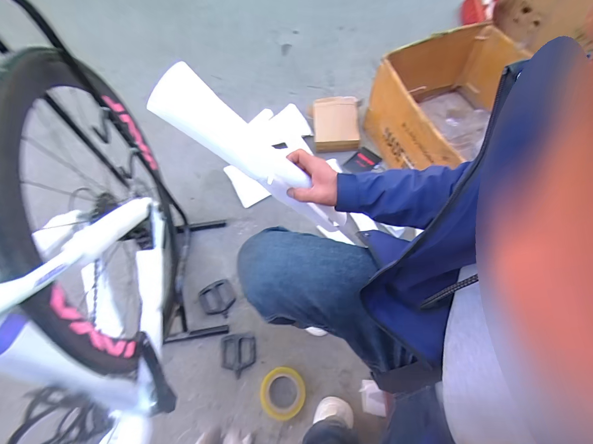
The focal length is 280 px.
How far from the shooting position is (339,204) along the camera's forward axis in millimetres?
535

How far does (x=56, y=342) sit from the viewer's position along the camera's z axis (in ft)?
1.255

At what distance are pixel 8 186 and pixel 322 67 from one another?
1.291m

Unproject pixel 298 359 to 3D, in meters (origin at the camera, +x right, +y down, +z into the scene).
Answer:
(0.007, 0.399, 0.821)

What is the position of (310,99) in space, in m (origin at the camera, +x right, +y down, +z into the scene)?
(0.063, -0.538, 1.241)

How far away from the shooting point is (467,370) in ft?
0.993

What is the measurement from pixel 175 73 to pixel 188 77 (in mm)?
15

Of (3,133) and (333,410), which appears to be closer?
(3,133)

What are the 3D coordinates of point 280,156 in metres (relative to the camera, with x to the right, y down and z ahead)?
(-0.058, -0.240, 1.045)

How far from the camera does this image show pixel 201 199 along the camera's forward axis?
1020 millimetres

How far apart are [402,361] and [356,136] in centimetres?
90.7

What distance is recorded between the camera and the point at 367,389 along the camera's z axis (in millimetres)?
730

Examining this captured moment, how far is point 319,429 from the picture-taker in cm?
63.5

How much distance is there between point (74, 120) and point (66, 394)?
514 millimetres

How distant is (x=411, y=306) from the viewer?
37.7 cm

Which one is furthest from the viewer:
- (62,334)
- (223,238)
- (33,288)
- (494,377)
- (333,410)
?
(223,238)

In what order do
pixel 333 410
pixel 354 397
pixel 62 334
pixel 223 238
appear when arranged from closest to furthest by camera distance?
pixel 62 334, pixel 333 410, pixel 354 397, pixel 223 238

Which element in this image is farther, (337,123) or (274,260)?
(337,123)

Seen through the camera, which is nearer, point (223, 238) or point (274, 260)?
point (274, 260)

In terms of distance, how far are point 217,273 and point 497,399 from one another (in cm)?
79.8

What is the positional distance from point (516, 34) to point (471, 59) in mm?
331

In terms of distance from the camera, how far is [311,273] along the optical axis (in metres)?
0.407

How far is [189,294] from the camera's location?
87.8 cm
